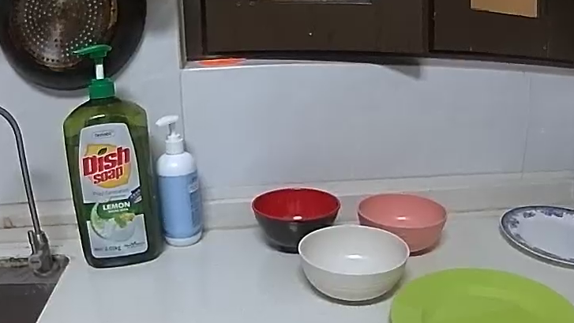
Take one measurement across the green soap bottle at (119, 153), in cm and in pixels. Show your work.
Real size ≈ 10.4 cm
Edge pixels: (68, 160), (150, 150)
Size in pixels = √((150 - 68)² + (160 - 150)²) = 83 px
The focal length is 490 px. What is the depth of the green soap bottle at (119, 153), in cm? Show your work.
Depth = focal length · real size / size in pixels = 490 · 10.4 / 83 = 61.4 cm
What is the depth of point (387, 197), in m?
0.698
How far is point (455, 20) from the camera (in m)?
0.724
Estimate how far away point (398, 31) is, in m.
0.635
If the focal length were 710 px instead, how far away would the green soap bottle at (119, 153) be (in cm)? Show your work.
Depth = focal length · real size / size in pixels = 710 · 10.4 / 83 = 89.0 cm
